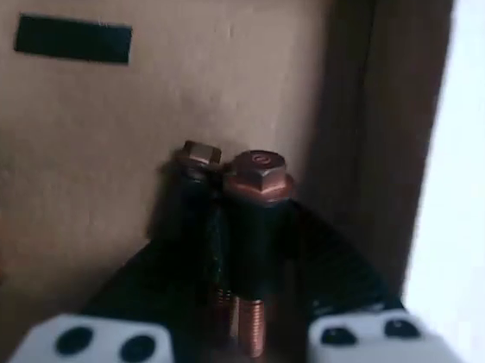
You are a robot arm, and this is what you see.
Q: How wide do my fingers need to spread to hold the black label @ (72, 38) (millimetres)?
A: 18 mm
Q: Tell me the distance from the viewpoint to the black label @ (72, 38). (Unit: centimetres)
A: 17.2 cm
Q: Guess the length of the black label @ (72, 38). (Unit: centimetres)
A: 5.0 cm
